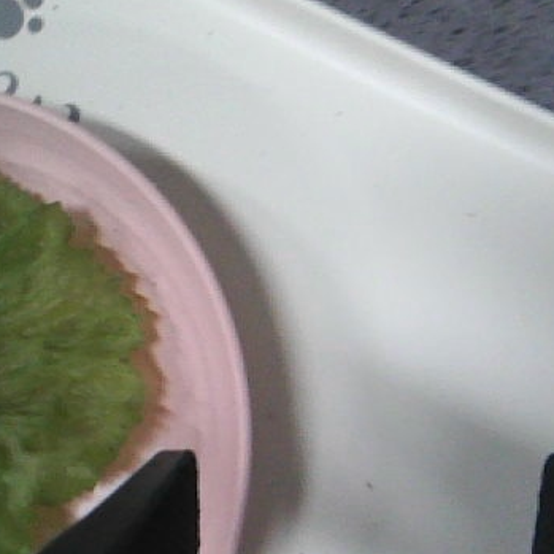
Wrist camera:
[request] Is a rightward sweep from the image centre the one that risks meeting the pink plate located at [50, 156]?
A: no
B: yes
[reply] A: no
[request] If one sentence says the pink plate located at [50, 156] is not left of centre and another says the pink plate located at [50, 156] is not right of centre, which sentence is correct, the second or the first?
A: the second
B: the first
[reply] A: the second
[request] If the two vertical halves of the frame changed places, would the lettuce located at [3, 383] be found to the right of the centre line?
A: yes
B: no
[reply] A: yes
[request] If the robot was trying to centre the tray located at [473, 291], did its aim overshoot to the left?
A: no
B: yes
[reply] B: yes
[request] If I push the lettuce located at [3, 383] from its left side, will it move toward the centre or away from the centre of the photo?
A: toward the centre
B: away from the centre
[reply] A: toward the centre
